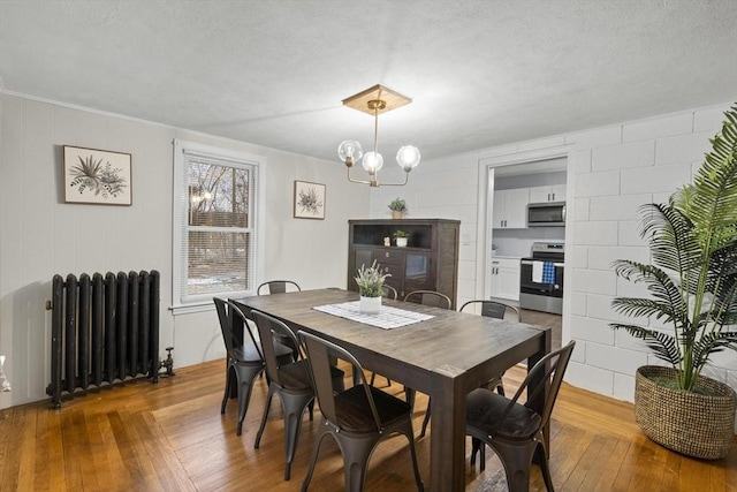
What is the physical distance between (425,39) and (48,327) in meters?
3.35

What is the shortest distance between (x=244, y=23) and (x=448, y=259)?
9.92ft

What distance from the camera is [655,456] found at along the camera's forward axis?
85.4 inches

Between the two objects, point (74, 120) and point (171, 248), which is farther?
point (171, 248)

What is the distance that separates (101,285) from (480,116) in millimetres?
3290

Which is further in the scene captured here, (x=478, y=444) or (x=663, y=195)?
(x=663, y=195)

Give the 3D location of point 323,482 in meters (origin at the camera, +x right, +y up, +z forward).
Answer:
(-0.24, -1.26, 1.89)

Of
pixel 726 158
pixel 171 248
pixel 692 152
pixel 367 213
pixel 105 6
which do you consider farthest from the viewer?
pixel 367 213

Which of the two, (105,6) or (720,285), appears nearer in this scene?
(105,6)

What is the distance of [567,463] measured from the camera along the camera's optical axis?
6.81 feet

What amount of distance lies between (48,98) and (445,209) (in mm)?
3746

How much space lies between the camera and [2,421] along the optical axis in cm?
240

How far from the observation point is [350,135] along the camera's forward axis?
3.42 metres

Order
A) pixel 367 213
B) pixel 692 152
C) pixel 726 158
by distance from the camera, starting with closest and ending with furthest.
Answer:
pixel 726 158, pixel 692 152, pixel 367 213

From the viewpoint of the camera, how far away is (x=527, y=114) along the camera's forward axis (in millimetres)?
2746

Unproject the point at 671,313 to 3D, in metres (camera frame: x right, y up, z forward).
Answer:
(1.96, -0.44, 2.29)

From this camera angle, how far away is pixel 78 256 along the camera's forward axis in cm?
283

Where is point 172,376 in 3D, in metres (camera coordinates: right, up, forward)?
(-1.79, -1.19, 3.22)

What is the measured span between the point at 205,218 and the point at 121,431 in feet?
6.53

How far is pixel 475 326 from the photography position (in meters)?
2.14

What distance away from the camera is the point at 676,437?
2184mm

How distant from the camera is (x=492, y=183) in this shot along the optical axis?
13.1 ft

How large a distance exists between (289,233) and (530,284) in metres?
4.08
